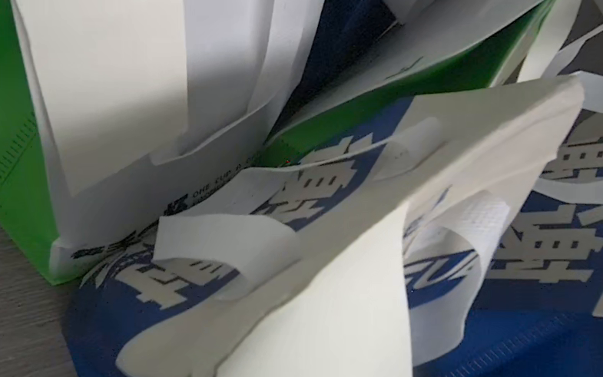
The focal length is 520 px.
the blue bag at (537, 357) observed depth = 350 millimeters
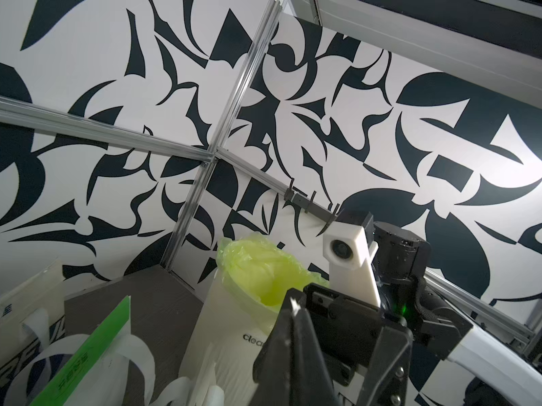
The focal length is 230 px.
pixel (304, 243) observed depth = 727 millimeters
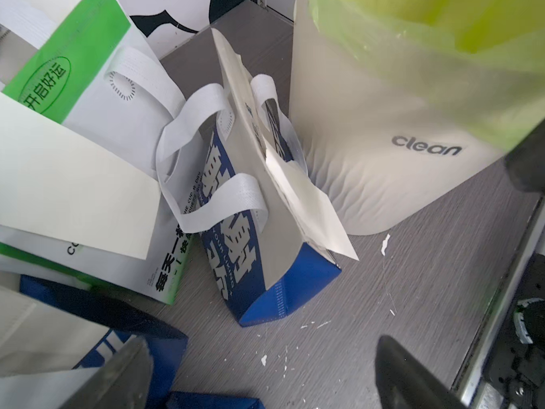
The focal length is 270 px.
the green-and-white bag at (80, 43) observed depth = 186 millimeters
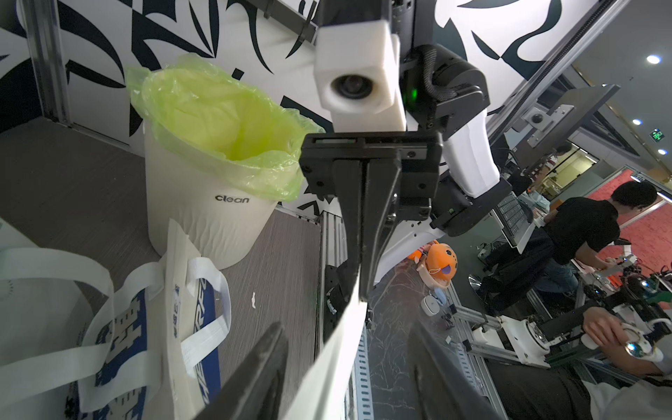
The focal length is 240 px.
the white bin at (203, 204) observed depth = 369 millimeters
